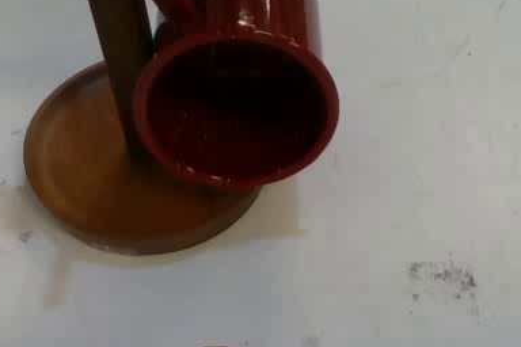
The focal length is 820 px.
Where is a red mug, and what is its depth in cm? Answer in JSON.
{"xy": [235, 96], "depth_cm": 47.0}
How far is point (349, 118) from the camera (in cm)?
51.1
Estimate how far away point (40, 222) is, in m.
0.480
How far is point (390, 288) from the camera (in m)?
0.437
